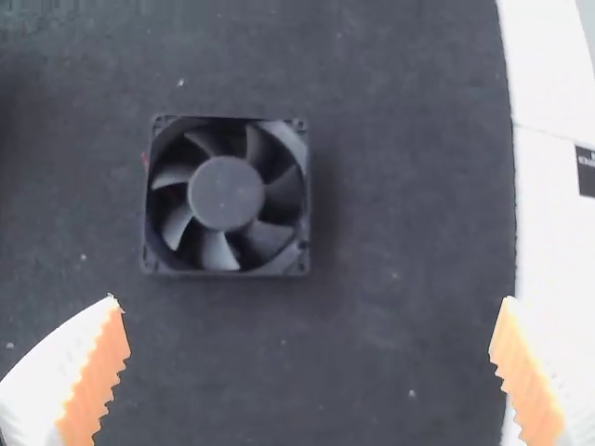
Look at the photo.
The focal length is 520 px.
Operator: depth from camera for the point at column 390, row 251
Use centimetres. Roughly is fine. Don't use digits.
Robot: thirty-three centimetres
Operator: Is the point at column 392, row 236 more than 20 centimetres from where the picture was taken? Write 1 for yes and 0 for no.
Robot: 1
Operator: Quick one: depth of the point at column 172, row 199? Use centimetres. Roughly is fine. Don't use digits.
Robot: twenty-eight centimetres
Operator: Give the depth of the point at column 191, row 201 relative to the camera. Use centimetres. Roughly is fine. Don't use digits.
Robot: twenty-eight centimetres
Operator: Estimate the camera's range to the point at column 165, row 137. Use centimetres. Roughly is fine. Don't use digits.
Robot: twenty-eight centimetres
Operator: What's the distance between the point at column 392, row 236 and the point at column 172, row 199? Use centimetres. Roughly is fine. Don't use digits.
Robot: fourteen centimetres
